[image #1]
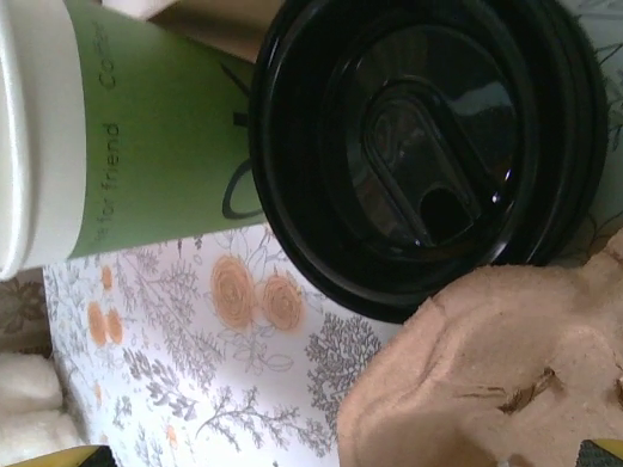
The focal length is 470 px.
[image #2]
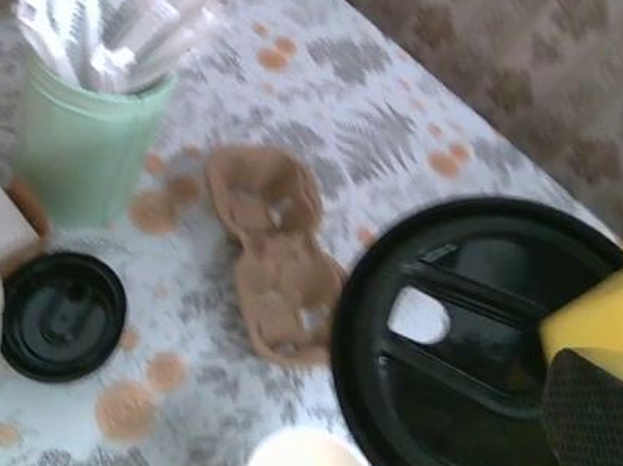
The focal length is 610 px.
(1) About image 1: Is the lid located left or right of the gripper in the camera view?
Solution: right
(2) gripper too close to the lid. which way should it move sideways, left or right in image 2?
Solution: right
